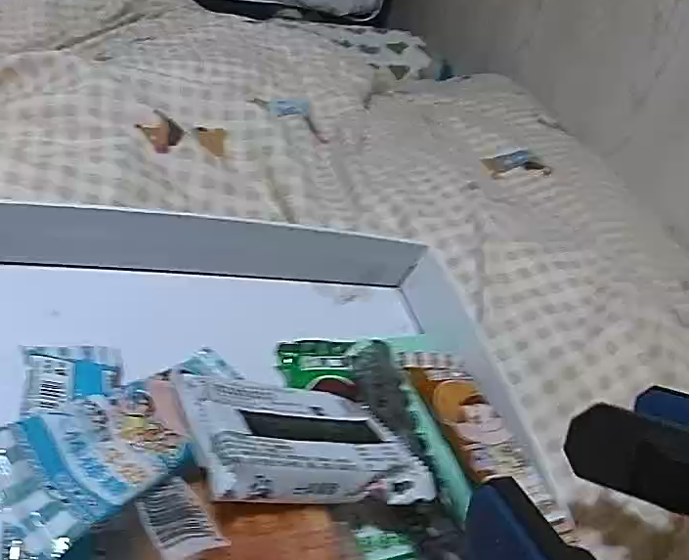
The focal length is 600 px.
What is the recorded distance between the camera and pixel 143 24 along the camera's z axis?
63.9 cm

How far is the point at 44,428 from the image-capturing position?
157 millimetres

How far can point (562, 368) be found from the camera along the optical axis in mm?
312

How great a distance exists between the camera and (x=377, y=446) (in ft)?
0.73

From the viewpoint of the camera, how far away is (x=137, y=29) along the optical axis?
61.8 cm

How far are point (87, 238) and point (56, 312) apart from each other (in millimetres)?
37

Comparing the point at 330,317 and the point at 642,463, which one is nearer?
the point at 642,463

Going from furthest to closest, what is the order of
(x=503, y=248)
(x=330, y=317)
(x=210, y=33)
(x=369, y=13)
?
1. (x=369, y=13)
2. (x=210, y=33)
3. (x=503, y=248)
4. (x=330, y=317)

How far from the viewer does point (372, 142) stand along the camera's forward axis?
56.1 cm

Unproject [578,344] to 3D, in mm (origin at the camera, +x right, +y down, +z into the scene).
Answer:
(133, 34, 320)

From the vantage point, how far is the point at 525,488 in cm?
25.7

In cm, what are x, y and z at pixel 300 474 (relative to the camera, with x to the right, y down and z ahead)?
(-1.3, 6.3, 18.8)

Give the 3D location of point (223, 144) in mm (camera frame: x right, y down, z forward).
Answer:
(-78, -91, 387)

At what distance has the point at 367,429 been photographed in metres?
0.23

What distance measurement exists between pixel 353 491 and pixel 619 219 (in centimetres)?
48.7

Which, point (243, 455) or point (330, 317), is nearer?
point (243, 455)

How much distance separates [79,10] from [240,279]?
20.68 inches

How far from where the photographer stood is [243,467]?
6.92 inches

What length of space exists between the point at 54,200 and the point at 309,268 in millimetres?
138

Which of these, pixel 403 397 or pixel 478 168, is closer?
pixel 403 397

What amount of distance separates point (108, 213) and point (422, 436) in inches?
6.87

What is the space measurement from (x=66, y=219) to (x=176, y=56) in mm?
321

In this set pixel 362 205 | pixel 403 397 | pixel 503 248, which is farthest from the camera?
pixel 362 205
